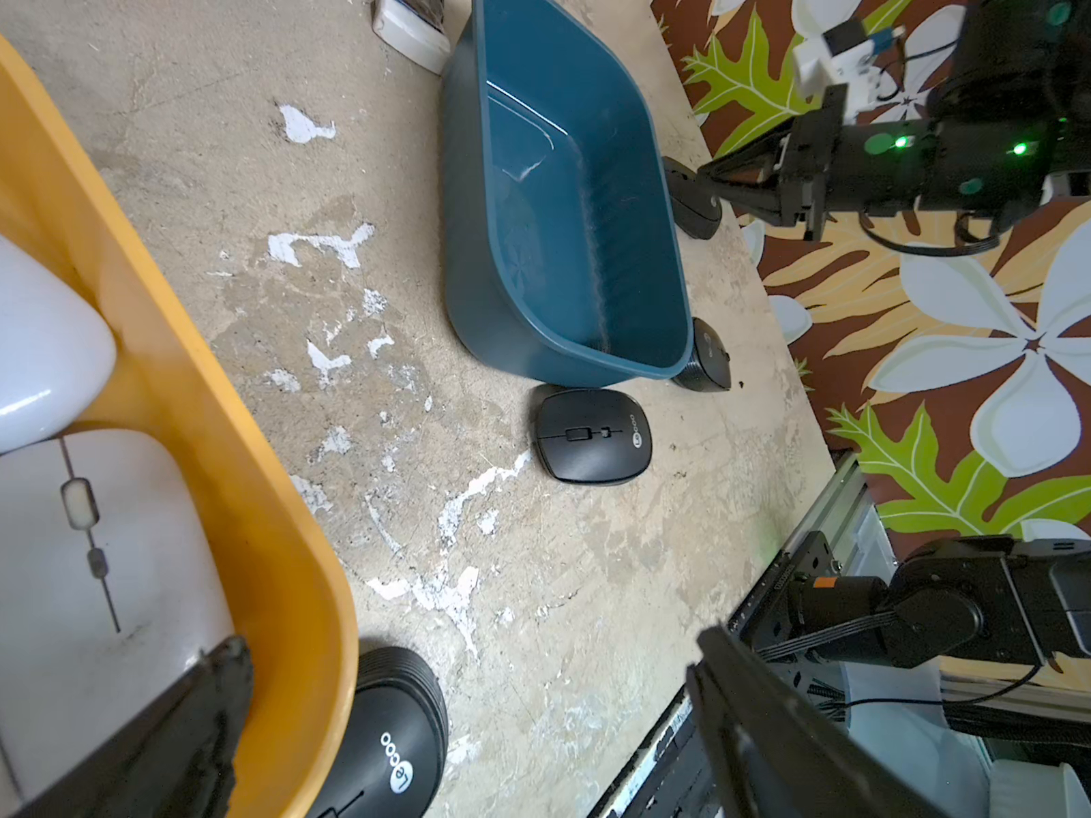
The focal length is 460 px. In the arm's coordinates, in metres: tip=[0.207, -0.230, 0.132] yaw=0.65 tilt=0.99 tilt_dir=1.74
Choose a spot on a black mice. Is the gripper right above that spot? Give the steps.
Black mice: at (590, 424)
Where the gripper would land: (311, 626)
Gap right in the image: about 0.148 m
Gap up in the image: about 0.102 m
Image right, in the arm's axes = (cos(yaw), sin(yaw)) = (cos(0.65), sin(0.65)) = (0.796, 0.605)
Image up, in the arm's axes = (-sin(yaw), cos(yaw)) = (-0.605, 0.796)
Move = gap right * image right + gap up * image up = 0.148 * (0.796, 0.605) + 0.102 * (-0.605, 0.796) = (0.056, 0.171) m
Target = tip + move = (0.207, -0.230) + (0.056, 0.171) = (0.263, -0.059) m
Distance to move = sqrt(0.056^2 + 0.171^2) = 0.180 m
Lined up (within 0.02 m)? 0.180 >= 0.02, so no
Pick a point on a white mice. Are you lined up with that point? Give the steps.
White mice: at (94, 606)
Where the gripper would land: (311, 626)
Gap right in the image: about -0.071 m
Gap up in the image: about 0.009 m
Image right, in the arm's axes = (cos(yaw), sin(yaw)) = (cos(0.65), sin(0.65)) = (0.796, 0.605)
Image up, in the arm's axes = (-sin(yaw), cos(yaw)) = (-0.605, 0.796)
Move = gap right * image right + gap up * image up = -0.071 * (0.796, 0.605) + 0.009 * (-0.605, 0.796) = (-0.062, -0.036) m
Target = tip + move = (0.207, -0.230) + (-0.062, -0.036) = (0.145, -0.266) m
Distance to move = sqrt((-0.062)^2 + (-0.036)^2) = 0.072 m
Lined up (within 0.02 m)? 0.072 >= 0.02, so no
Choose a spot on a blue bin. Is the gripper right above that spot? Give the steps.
Blue bin: at (566, 294)
Where the gripper would land: (311, 626)
Gap right in the image: about 0.157 m
Gap up in the image: about 0.205 m
Image right, in the arm's axes = (cos(yaw), sin(yaw)) = (cos(0.65), sin(0.65)) = (0.796, 0.605)
Image up, in the arm's axes = (-sin(yaw), cos(yaw)) = (-0.605, 0.796)
Move = gap right * image right + gap up * image up = 0.157 * (0.796, 0.605) + 0.205 * (-0.605, 0.796) = (0.001, 0.258) m
Target = tip + move = (0.207, -0.230) + (0.001, 0.258) = (0.208, 0.028) m
Distance to move = sqrt(0.001^2 + 0.258^2) = 0.258 m
Lined up (within 0.02 m)? 0.258 >= 0.02, so no
